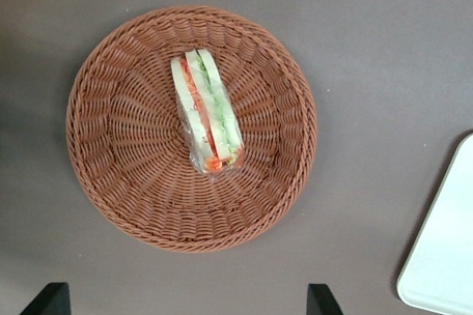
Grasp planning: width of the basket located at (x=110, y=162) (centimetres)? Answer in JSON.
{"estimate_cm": 29.4}
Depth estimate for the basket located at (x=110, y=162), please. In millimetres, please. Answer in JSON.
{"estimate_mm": 520}
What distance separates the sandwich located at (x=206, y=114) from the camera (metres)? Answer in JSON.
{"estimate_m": 0.425}
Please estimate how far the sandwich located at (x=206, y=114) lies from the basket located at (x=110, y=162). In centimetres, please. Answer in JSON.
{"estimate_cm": 16.7}
